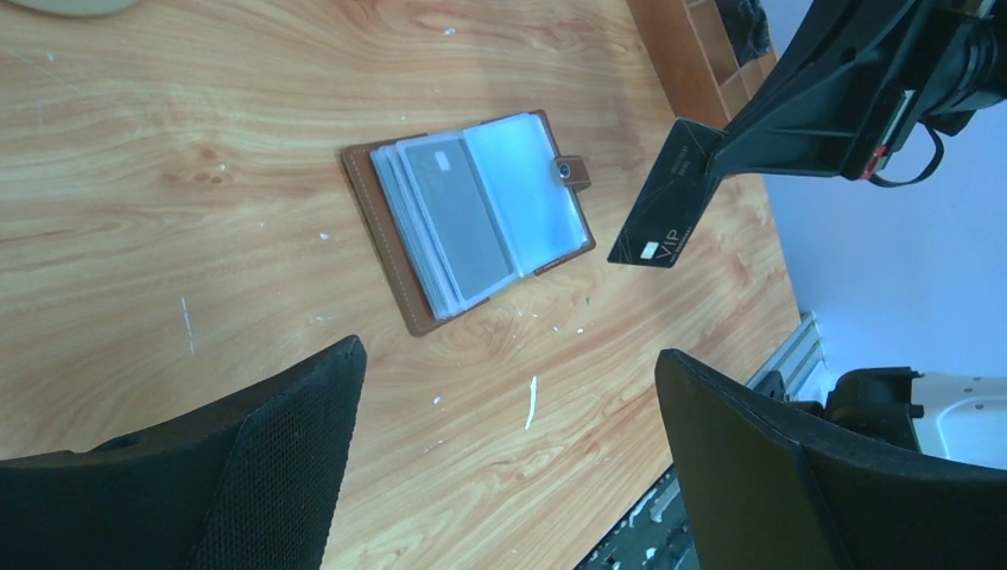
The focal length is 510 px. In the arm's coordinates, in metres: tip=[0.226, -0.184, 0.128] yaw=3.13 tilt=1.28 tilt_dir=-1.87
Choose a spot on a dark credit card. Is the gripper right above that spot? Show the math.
Dark credit card: pixel (671, 196)
Spot straight below the gripper: (329, 384)
Offset right in the picture: about 0.133 m
Offset up in the picture: about 0.106 m
Picture right, in the arm's axes = (cos(yaw), sin(yaw)) = (cos(3.13), sin(3.13)) = (-1.000, 0.012)
Picture up, in the arm's axes = (-sin(yaw), cos(yaw)) = (-0.012, -1.000)
Move = offset right * picture right + offset up * picture up = 0.133 * (-1.000, 0.012) + 0.106 * (-0.012, -1.000) = (-0.134, -0.104) m
Goal = tip + move = (0.226, -0.184) + (-0.134, -0.104) = (0.092, -0.288) m
Distance to move = sqrt((-0.134)^2 + (-0.104)^2) = 0.170 m
Lined up (within 0.02 m)? 0.170 >= 0.02, so no
